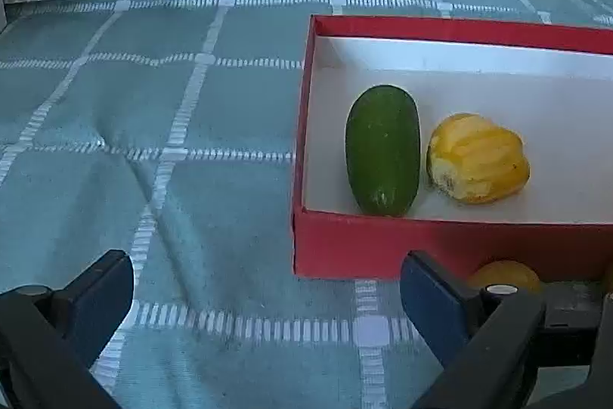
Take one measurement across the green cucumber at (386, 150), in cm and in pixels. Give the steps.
Actual span ≈ 3.2 cm
Opposite edges: (345, 150), (420, 150)
Apparent span = 420 − 345 = 75 px
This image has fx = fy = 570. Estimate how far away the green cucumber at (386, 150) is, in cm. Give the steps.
Distance from the camera = focal length × actual span ÷ apparent span = 570 × 3.2 ÷ 75 = 24.3 cm
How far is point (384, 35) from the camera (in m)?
0.348
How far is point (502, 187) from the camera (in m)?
0.233
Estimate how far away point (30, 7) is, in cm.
47.3
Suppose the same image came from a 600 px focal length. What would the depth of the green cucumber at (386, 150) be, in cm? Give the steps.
Distance from the camera = focal length × actual span ÷ apparent span = 600 × 3.2 ÷ 75 = 25.6 cm
